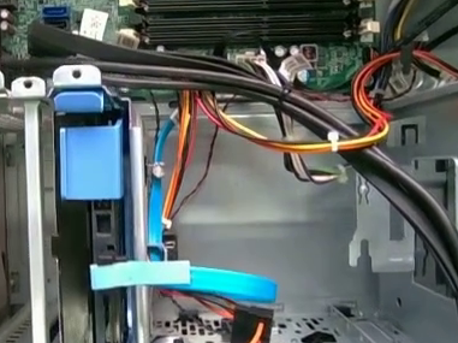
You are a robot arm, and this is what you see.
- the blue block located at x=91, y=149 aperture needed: 0.02 m
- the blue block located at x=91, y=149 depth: 0.17 m
